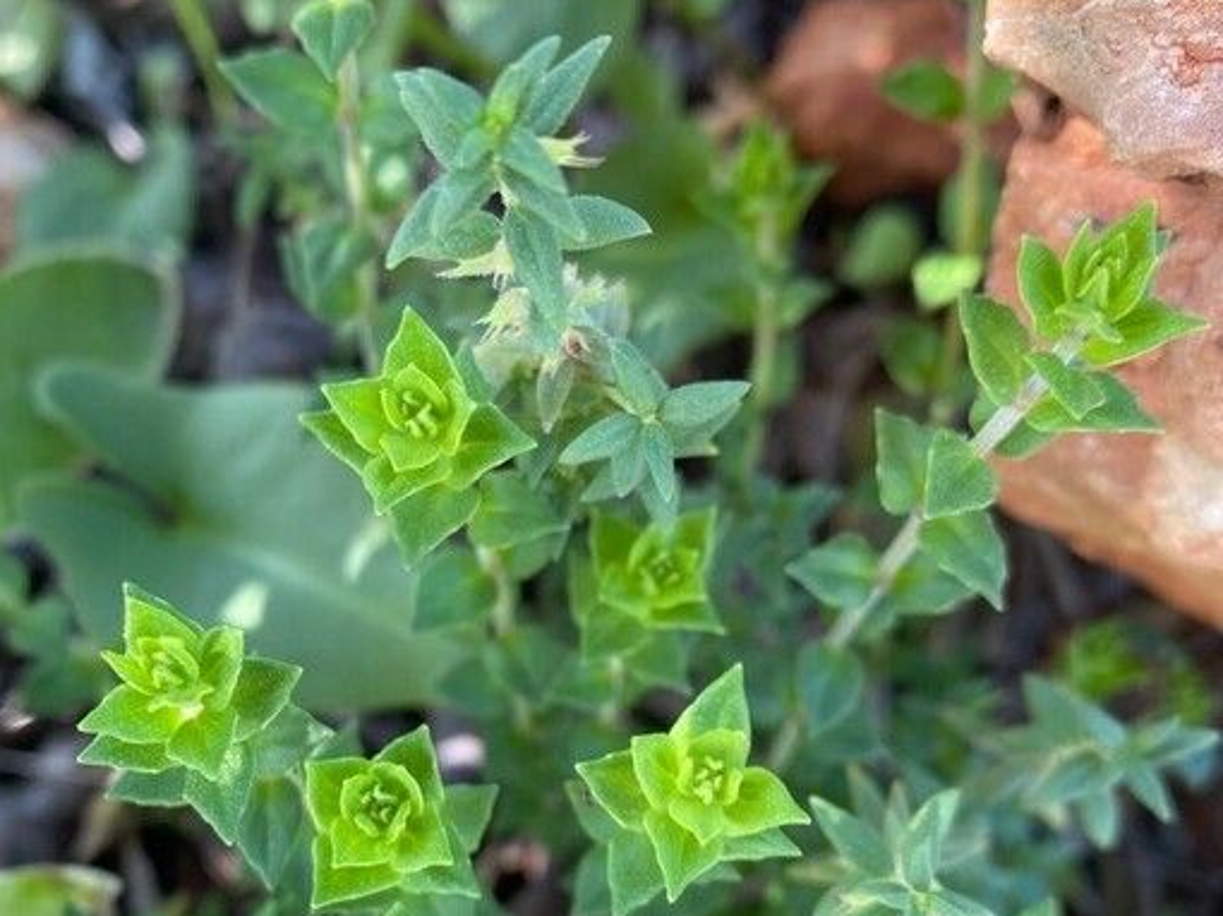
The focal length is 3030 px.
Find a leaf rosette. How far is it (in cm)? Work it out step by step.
Location: (418, 437)
Endpoints: (404, 312), (452, 533)
Size in pixels = sqrt((452 - 404)^2 + (533 - 312)^2) = 226 px
Actual size: about 1.8 cm
Depth = focal length * actual size / size in pixels = 3030 * 1.8 / 226 = 24.1 cm
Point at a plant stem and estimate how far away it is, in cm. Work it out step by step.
Location: (965, 207)
Endpoints: (946, 423), (979, 5)
Size in pixels = sqrt((979 - 946)^2 + (423 - 5)^2) = 419 px
Actual size: about 4.2 cm
Depth = focal length * actual size / size in pixels = 3030 * 4.2 / 419 = 30.4 cm
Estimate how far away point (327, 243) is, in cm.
27.6
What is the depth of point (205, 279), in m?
0.373
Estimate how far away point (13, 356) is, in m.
0.337
